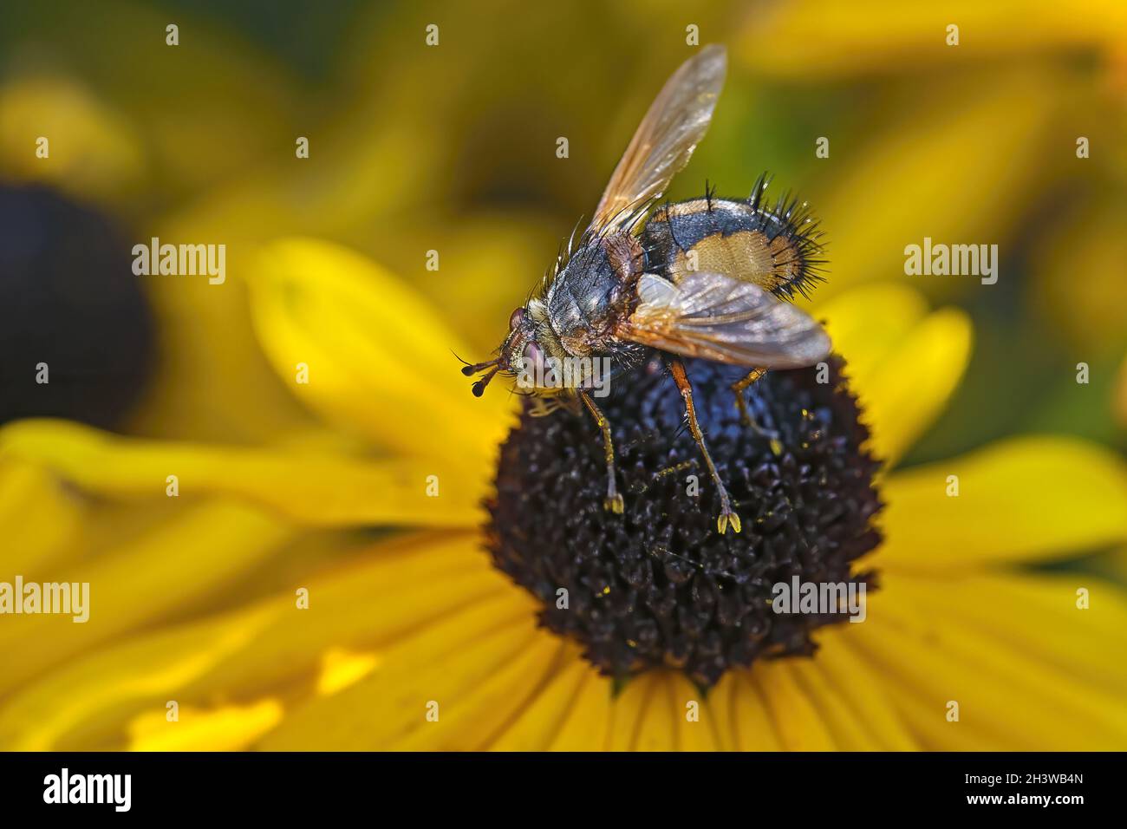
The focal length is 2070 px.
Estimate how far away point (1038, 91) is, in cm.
11.2
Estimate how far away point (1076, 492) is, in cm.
9.4
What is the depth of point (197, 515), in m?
0.102
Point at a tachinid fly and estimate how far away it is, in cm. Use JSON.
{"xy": [669, 278], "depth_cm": 7.6}
